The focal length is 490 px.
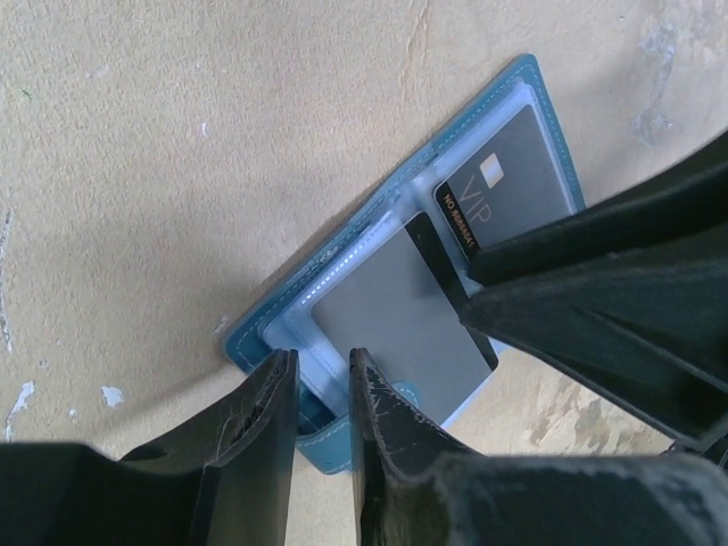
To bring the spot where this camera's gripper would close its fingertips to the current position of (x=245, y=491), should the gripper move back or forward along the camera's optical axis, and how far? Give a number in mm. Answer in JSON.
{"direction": "back", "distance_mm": 75}

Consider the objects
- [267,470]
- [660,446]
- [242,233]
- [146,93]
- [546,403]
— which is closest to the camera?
[267,470]

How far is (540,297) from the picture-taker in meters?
0.150

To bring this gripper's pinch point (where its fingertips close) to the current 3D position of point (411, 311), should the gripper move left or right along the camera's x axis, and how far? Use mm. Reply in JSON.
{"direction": "right", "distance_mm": 30}

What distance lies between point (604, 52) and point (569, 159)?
0.164ft

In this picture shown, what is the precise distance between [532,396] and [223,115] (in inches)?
8.04

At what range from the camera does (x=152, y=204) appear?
0.434 feet

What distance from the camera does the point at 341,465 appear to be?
6.69 inches

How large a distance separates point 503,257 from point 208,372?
0.109 m

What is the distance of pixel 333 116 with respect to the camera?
0.155 metres

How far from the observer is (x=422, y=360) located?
0.191 meters

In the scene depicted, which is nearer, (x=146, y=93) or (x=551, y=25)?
(x=146, y=93)

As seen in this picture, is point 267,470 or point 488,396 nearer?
point 267,470

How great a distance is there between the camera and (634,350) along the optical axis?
0.491 feet

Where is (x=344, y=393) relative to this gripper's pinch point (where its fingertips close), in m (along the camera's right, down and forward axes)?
(0.005, 0.016, 0.025)

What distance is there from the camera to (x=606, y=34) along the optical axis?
0.217m

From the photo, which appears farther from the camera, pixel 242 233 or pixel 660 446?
pixel 660 446

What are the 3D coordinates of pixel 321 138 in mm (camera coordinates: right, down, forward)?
(-14, -43, 155)

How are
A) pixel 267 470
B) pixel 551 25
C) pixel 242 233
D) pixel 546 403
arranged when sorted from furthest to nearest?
pixel 546 403, pixel 551 25, pixel 242 233, pixel 267 470

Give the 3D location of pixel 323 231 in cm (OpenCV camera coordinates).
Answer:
(-1.4, -1.4, 16.3)

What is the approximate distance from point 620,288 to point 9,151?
16.1 cm

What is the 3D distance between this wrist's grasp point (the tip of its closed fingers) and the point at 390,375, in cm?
4.5

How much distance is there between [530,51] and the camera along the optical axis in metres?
0.194

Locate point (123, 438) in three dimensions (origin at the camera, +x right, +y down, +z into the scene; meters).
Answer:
(-0.072, 0.050, 0.143)

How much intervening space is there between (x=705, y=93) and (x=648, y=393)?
0.205 meters

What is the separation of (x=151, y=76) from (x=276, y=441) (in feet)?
0.317

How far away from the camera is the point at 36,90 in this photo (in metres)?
0.112
